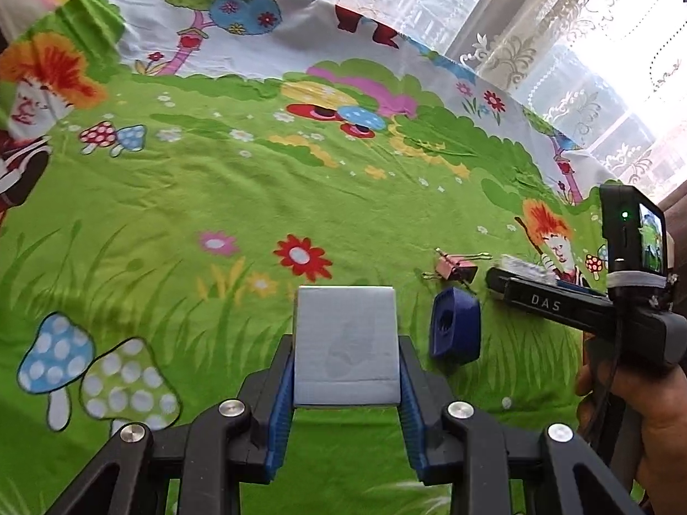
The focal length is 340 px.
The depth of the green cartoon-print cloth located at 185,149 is 240 mm.
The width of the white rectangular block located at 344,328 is 33 mm.
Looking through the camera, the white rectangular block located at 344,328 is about 108 mm away.
